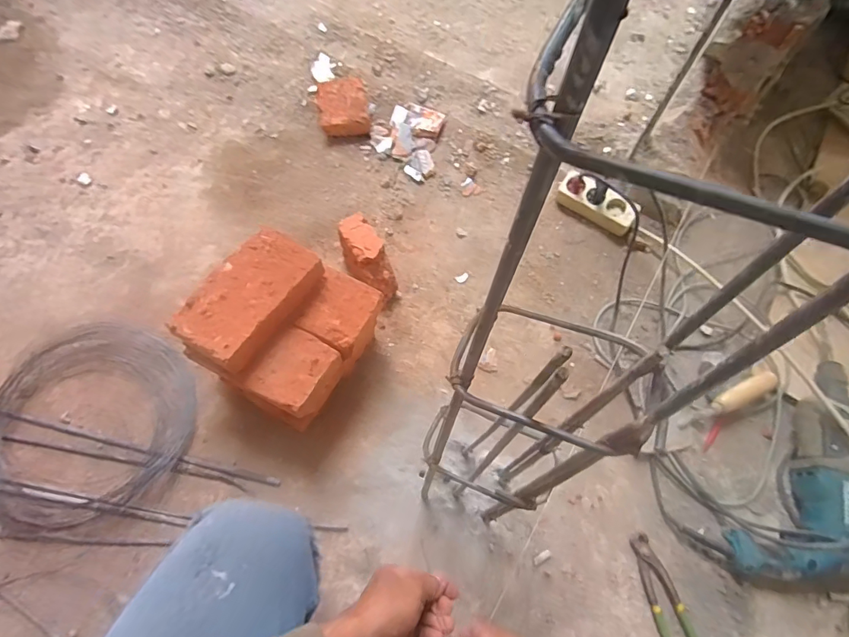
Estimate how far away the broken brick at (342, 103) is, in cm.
99.1
